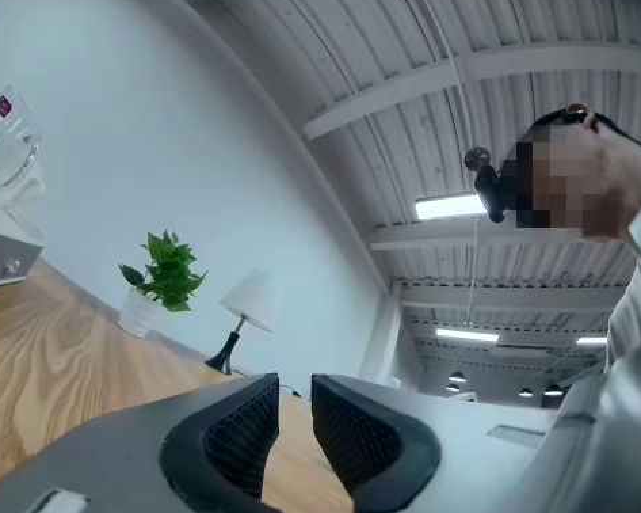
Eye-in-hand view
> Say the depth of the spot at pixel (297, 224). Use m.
1.831 meters, roughly.
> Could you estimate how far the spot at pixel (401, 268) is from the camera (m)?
The depth is 3.313 meters.
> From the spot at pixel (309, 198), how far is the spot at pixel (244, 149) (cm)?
Around 77.3 centimeters, point to point.
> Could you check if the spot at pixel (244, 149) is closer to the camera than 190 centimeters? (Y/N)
Y
